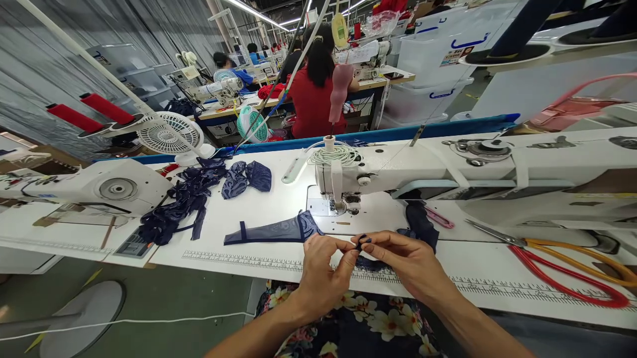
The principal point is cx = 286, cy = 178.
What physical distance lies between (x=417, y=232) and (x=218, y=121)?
1.78 meters

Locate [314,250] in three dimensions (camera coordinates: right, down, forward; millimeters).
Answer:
(43, 148, 241)

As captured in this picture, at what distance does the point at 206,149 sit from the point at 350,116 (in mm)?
1760

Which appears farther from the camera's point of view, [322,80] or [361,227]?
[322,80]

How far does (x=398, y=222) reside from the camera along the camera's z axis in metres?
0.34

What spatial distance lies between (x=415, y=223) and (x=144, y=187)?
75.0cm

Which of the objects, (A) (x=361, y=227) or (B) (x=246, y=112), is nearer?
(A) (x=361, y=227)

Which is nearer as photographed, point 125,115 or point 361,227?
point 361,227

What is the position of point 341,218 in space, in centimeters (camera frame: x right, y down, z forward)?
(13.2, 13.0, 37.7)

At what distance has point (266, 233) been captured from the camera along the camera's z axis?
1.254 feet

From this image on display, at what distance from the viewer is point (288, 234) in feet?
1.21

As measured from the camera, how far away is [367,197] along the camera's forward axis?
407mm

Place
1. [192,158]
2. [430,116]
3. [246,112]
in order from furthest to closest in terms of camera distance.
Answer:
[430,116], [246,112], [192,158]

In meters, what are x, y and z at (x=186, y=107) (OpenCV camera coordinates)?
(-0.978, -0.923, 1.526)

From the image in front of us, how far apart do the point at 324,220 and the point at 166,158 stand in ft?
3.28

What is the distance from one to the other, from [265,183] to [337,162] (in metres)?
0.34

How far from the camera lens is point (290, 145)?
0.75m

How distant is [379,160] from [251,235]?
1.157 feet

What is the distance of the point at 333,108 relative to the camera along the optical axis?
18.6cm

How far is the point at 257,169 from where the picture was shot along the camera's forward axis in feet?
1.83

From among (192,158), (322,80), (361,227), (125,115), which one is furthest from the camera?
(322,80)

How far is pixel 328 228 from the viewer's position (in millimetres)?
362

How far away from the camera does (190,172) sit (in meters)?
0.58
